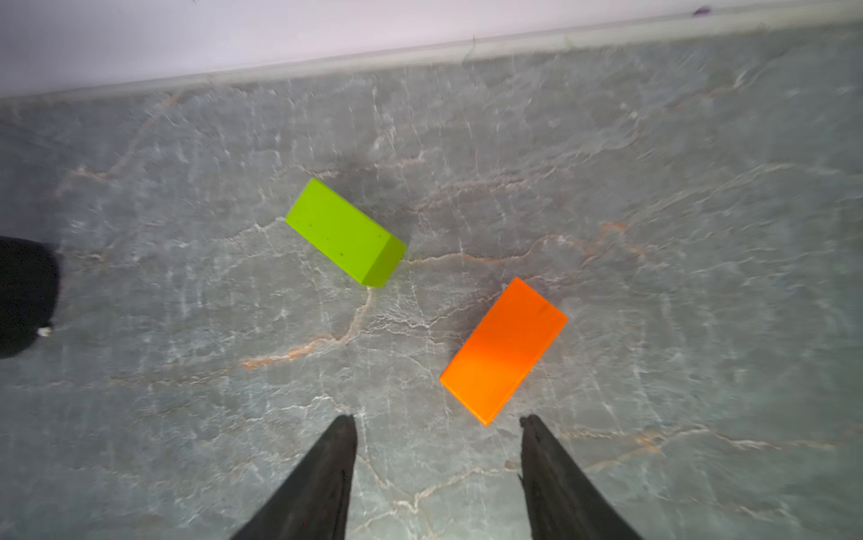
Looking at the wrist camera feed, what's the up/down separation between the loose green brick near (345, 231) and the gripper's pointing line in cm? up: 2.9
In the left-right direction, how far is the loose green brick near (345, 231) from the fingers in cm? left: 4.9
Checking alignment with the loose orange brick near (504, 348): does the arm go left or right? right
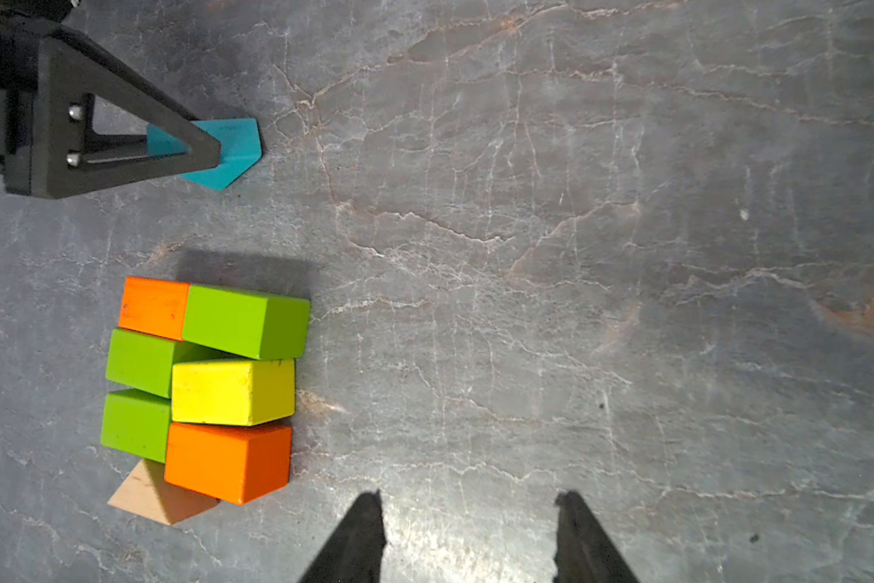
In the left-right direction, how far is the pale tan triangle near (150, 498) from the fingers in cm? left: 17.2
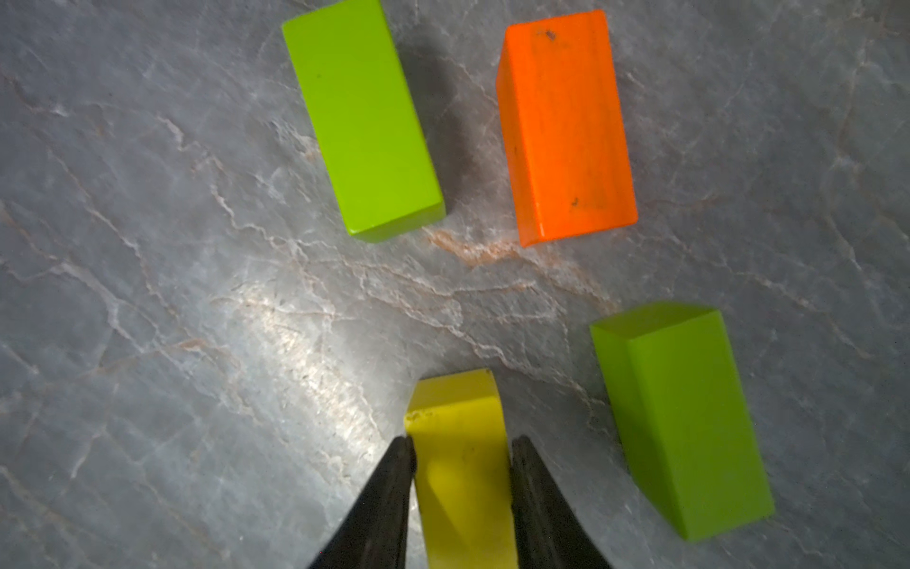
In the left-right direction, how far is the orange brick near (564, 128) from the fingers in cm? right: 3.1
